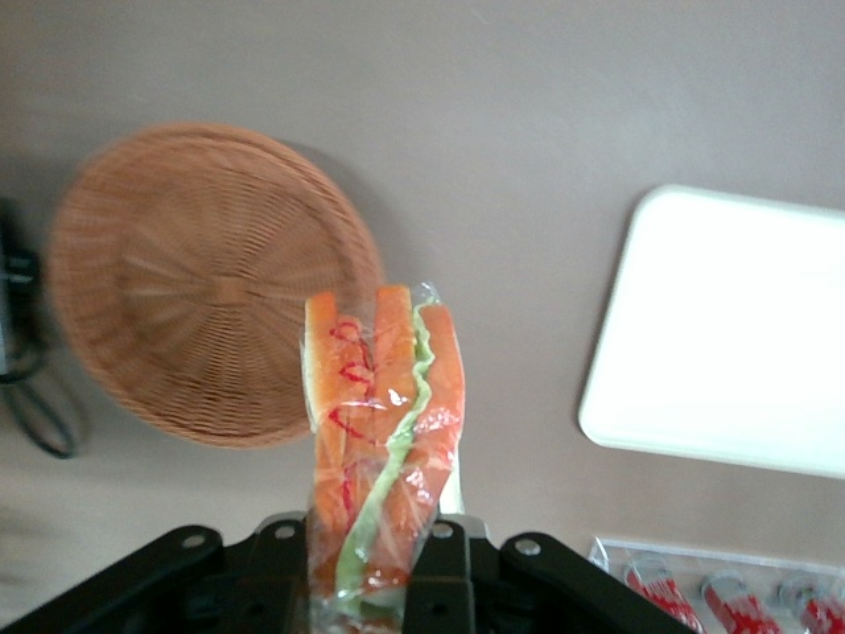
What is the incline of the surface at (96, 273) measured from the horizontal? Approximately 60°
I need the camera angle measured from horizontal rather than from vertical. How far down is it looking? Approximately 72°
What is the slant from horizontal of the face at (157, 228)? Approximately 1°
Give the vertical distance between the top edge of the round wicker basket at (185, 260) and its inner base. Approximately 45 mm
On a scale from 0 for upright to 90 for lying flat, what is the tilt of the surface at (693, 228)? Approximately 89°
